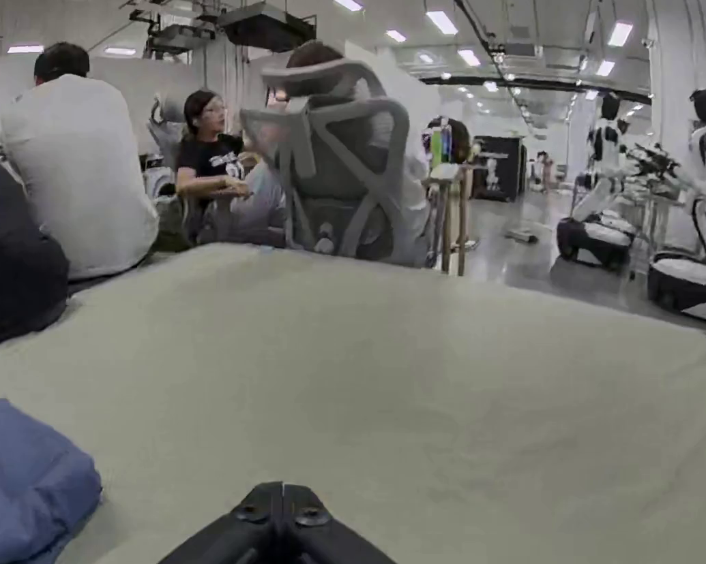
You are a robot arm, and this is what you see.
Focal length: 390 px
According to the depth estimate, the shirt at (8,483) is 8.0 inches from the camera.
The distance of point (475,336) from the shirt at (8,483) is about 26.1 inches.
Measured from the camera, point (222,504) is 11.4 inches away.
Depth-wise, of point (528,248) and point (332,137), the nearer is point (332,137).
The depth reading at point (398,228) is 46.7 inches.
